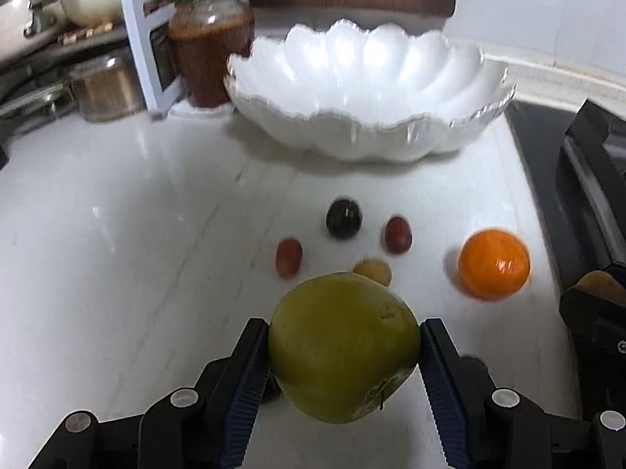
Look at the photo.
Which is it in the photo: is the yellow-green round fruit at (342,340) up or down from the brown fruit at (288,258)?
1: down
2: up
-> 1
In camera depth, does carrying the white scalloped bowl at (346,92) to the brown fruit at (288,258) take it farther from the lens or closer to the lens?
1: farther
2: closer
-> 2
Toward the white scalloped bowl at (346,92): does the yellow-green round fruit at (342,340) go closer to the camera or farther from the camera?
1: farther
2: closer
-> 1
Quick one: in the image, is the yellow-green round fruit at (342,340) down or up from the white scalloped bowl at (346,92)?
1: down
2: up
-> 1
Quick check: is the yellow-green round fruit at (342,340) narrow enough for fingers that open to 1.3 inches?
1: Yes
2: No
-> 2
